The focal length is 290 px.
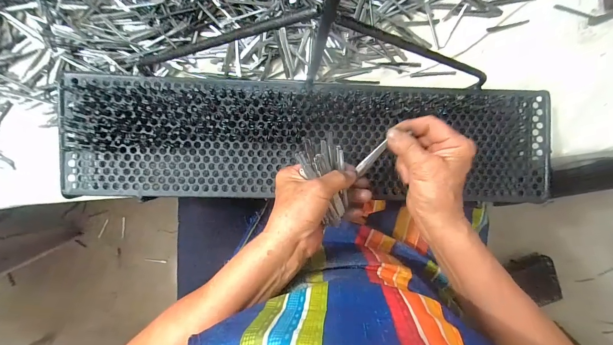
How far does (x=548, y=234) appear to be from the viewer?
1077mm

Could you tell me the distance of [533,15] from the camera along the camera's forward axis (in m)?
0.436

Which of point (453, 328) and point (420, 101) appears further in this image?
point (420, 101)

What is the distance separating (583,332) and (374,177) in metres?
1.303

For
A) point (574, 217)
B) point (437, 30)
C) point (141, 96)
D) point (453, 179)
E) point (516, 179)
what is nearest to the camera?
point (453, 179)

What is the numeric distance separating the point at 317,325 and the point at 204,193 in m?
0.220

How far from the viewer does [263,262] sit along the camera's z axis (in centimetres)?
26.2

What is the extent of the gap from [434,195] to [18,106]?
54.3cm

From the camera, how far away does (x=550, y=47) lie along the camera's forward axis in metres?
0.444

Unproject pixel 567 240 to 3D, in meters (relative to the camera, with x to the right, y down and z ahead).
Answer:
(0.962, 0.249, 1.071)

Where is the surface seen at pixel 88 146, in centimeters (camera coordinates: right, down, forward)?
(-25.3, -3.0, 33.7)

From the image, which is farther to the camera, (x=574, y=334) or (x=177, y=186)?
(x=574, y=334)

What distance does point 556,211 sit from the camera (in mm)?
1063

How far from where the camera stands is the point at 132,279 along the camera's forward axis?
962mm

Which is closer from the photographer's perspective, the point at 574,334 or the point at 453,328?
the point at 453,328

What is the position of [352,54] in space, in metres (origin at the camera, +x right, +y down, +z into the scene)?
(0.067, -0.172, 0.424)

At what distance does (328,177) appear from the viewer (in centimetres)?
29.5

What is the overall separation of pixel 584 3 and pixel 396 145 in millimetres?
419

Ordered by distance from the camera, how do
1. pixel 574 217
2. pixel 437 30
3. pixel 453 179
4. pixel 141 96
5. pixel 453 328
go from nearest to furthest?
pixel 453 328
pixel 453 179
pixel 141 96
pixel 437 30
pixel 574 217

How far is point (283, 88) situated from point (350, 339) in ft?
0.921

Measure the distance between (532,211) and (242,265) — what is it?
3.986 feet

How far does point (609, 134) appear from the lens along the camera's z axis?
1.452 ft

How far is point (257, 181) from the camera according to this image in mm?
360
